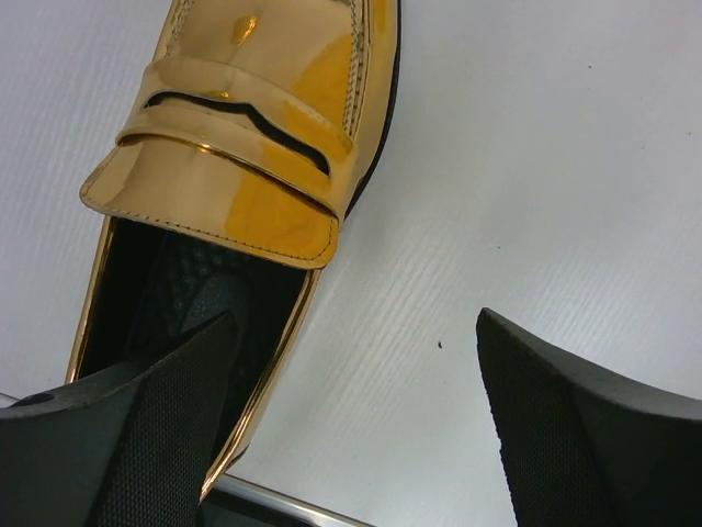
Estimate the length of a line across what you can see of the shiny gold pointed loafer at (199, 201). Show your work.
Real size ≈ 7.7 cm
Opposite edges: (106, 159), (328, 261)
Apparent size = √((328 − 106)² + (261 − 159)²) = 244 px
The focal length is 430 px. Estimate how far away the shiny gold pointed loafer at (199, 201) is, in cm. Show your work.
Distance from the camera = focal length × real size / apparent size = 430 × 7.7 / 244 = 13.6 cm
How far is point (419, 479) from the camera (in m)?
0.268
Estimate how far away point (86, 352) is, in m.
0.142
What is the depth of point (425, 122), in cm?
21.2
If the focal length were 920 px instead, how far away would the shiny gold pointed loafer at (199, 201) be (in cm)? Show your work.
Distance from the camera = focal length × real size / apparent size = 920 × 7.7 / 244 = 29.0 cm
